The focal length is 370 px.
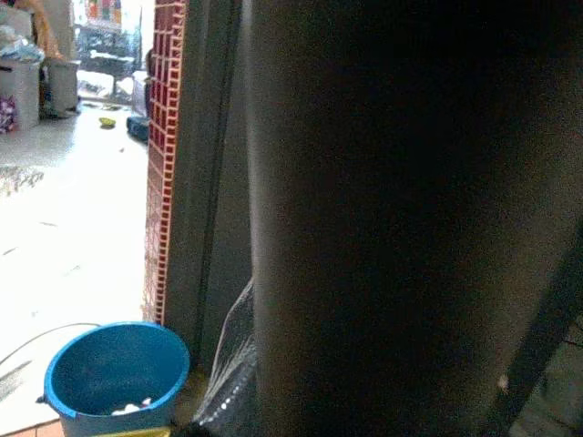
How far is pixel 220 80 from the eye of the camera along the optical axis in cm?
74.4

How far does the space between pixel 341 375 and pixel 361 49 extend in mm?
67

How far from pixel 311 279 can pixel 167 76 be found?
74.0 centimetres

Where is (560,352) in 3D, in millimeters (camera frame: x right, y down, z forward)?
(602, 313, 837)

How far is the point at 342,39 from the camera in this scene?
0.07m

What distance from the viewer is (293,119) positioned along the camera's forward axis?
77 mm

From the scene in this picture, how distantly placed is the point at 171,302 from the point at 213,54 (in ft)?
1.93

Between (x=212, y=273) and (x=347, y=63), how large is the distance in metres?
0.89

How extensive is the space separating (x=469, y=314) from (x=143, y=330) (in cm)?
93.2

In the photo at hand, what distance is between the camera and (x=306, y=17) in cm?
6.6

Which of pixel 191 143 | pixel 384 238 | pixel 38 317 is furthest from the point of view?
pixel 38 317

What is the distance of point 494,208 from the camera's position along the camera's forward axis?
0.236ft

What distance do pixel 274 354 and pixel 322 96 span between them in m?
0.06

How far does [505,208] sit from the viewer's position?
72mm

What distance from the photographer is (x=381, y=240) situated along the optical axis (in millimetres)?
70

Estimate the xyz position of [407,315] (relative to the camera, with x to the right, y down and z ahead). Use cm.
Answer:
(2.3, 2.0, 7.4)

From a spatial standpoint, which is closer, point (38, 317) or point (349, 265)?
point (349, 265)

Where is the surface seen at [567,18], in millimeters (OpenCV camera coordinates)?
(46, -33, 63)

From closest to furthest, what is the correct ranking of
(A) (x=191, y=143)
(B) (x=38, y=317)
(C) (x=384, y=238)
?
(C) (x=384, y=238) < (A) (x=191, y=143) < (B) (x=38, y=317)

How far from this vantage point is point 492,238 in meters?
0.07

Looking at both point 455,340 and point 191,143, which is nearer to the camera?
point 455,340

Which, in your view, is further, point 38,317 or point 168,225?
point 38,317

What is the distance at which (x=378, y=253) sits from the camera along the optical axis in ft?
0.23
